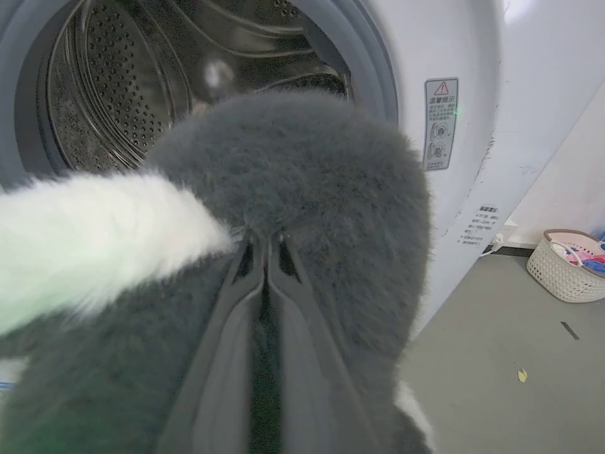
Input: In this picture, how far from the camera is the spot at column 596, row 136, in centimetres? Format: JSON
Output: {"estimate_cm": 98.7}
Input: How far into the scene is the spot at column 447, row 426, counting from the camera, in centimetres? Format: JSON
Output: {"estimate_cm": 64.8}
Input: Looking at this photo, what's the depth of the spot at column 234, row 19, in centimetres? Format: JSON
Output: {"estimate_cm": 49.5}
